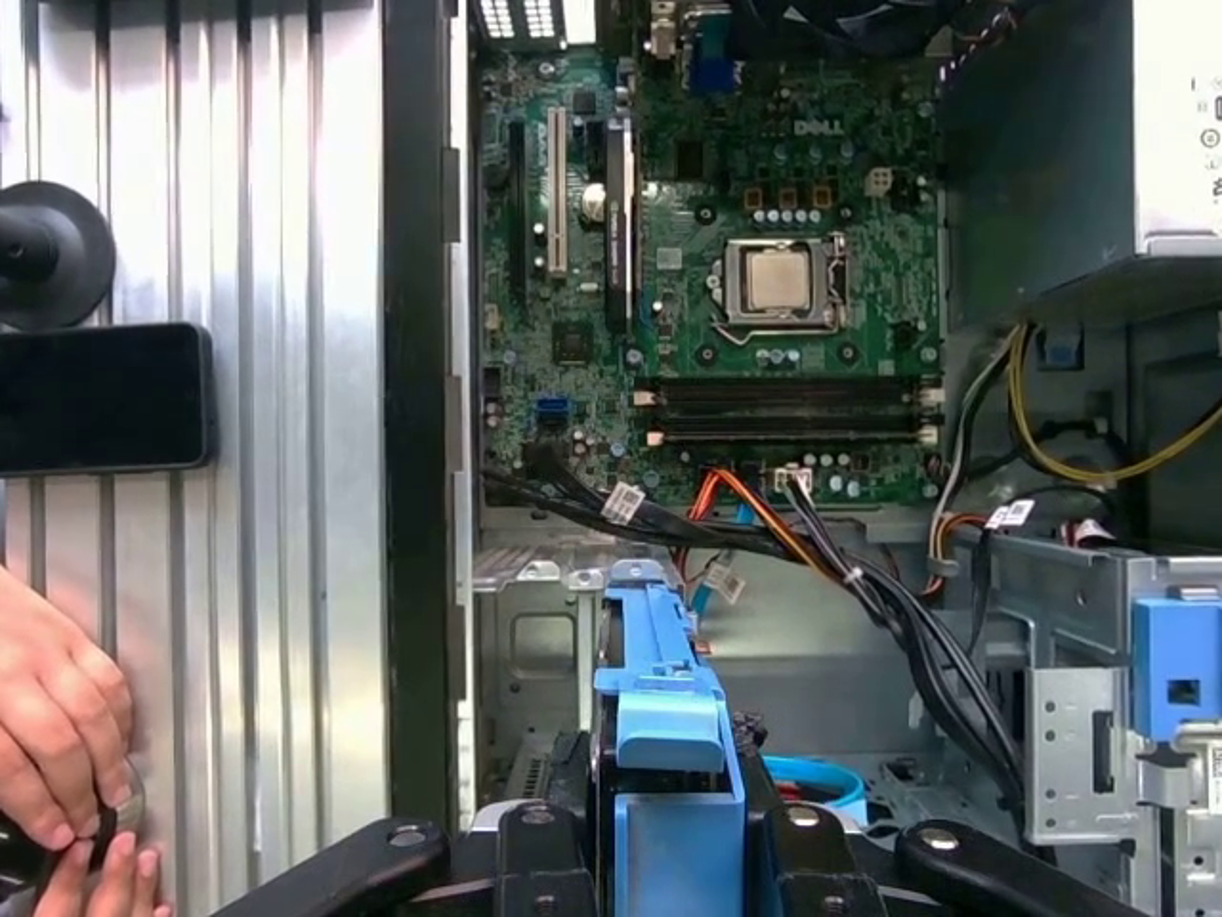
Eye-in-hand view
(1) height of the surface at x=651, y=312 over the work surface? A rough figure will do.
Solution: 17 millimetres
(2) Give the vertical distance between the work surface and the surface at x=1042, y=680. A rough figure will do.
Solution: 160 millimetres
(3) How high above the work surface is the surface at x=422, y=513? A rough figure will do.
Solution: 172 millimetres
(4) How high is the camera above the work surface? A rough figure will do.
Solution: 416 millimetres
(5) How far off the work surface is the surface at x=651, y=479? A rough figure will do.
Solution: 19 millimetres
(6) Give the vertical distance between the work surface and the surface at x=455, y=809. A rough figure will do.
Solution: 167 millimetres
